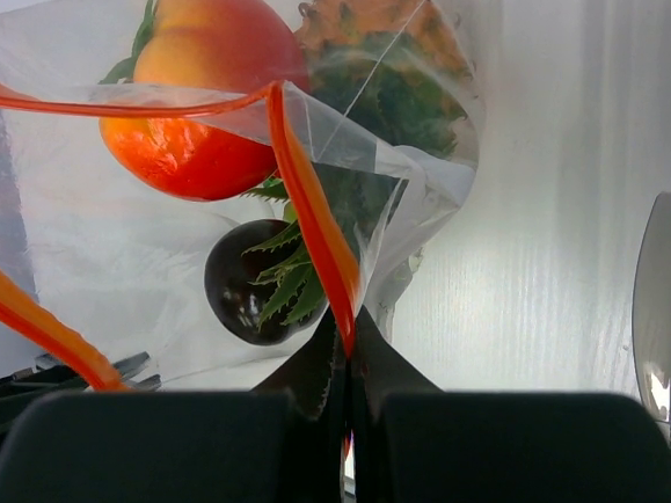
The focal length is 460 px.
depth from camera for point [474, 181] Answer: That's 281 millimetres.
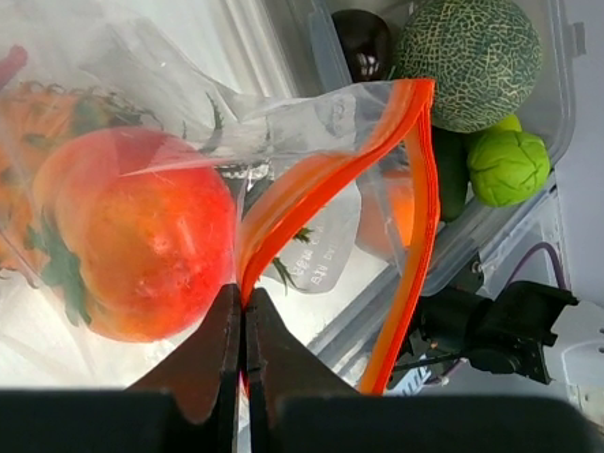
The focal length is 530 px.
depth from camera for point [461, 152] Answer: That's 497 millimetres.
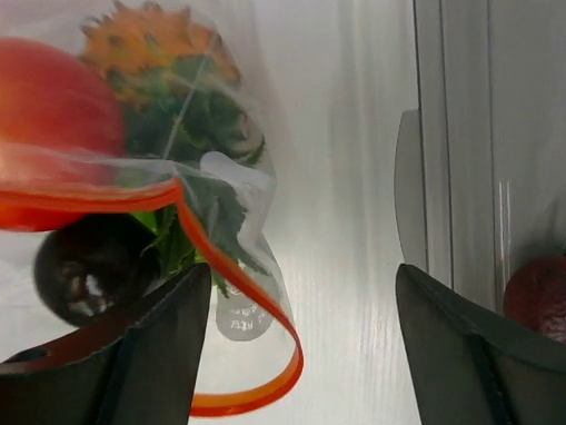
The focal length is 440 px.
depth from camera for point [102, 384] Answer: That's 73 millimetres.
